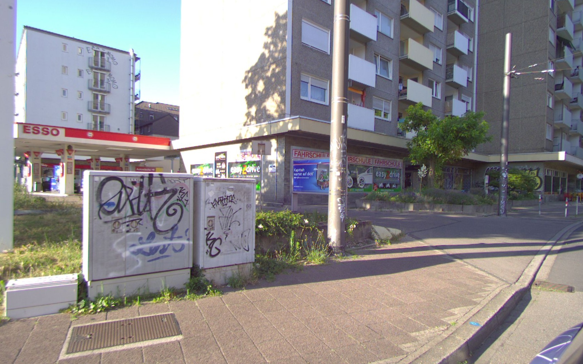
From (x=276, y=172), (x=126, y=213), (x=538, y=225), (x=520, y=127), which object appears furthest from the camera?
(x=520, y=127)

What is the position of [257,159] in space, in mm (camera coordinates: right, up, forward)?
(-1943, 1235, 19078)

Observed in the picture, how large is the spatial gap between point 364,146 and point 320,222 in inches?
613

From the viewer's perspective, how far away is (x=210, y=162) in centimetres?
2292

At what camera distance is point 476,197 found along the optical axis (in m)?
16.8

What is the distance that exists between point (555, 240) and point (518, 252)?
3.54 metres

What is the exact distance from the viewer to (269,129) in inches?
690

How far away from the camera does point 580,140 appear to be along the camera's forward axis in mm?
38742

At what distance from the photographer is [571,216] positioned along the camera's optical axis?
1690cm

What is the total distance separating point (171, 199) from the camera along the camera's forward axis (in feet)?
13.0

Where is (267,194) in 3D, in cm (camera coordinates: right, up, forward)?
(-130, -61, 1830)

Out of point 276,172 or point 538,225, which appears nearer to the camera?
point 538,225

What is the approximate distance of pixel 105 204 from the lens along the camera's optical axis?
354cm

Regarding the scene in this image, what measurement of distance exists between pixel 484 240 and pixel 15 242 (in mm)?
10163

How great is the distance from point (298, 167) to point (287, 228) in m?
3.64

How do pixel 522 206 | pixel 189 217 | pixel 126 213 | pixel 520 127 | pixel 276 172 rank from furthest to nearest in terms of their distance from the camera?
pixel 520 127
pixel 522 206
pixel 276 172
pixel 189 217
pixel 126 213

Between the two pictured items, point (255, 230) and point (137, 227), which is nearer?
point (137, 227)

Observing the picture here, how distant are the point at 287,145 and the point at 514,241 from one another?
10.6 m

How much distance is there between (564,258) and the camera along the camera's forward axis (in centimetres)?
763

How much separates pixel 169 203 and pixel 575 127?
152ft

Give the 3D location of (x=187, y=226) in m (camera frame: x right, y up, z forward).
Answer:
(-1.27, -0.52, 4.10)

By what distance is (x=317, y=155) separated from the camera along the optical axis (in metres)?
9.14

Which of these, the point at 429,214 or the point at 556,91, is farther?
the point at 556,91
